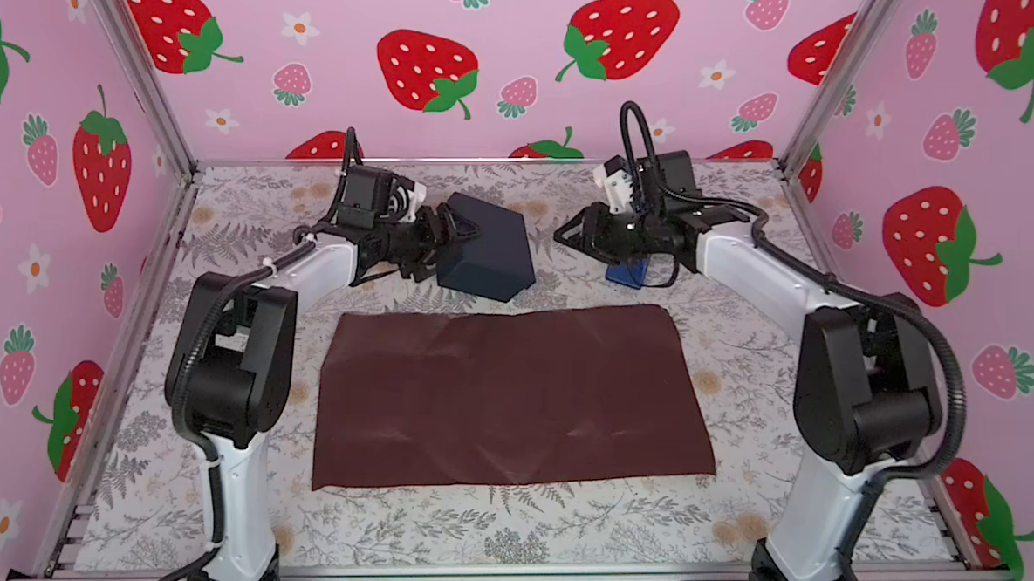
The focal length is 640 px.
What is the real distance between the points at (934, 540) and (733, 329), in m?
0.353
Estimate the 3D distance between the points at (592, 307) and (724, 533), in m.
0.363
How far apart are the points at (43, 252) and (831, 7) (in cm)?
123.8
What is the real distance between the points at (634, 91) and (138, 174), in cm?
89.1
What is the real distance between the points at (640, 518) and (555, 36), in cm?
74.4
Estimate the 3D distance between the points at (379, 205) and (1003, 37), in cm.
81.1
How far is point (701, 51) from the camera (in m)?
1.107
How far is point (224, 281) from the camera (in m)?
0.569
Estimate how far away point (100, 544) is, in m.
0.809
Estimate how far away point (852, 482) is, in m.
0.544
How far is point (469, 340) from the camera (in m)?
1.006
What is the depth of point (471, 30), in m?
1.063
